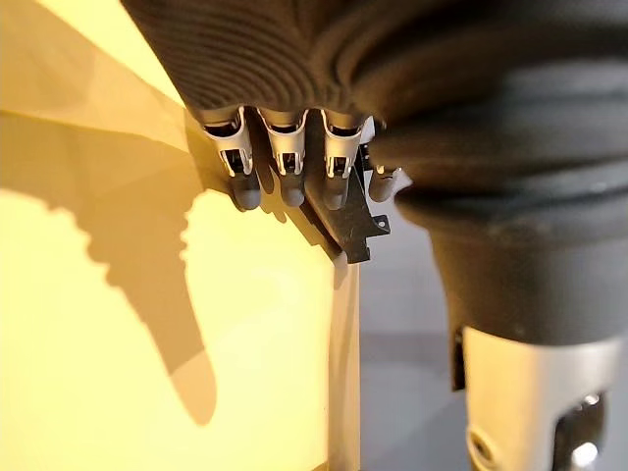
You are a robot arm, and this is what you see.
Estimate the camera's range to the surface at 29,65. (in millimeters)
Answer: Close to 73 millimeters.
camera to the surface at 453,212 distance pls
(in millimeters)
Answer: I'd estimate 51 millimeters.
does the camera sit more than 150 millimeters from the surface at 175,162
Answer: Nope.
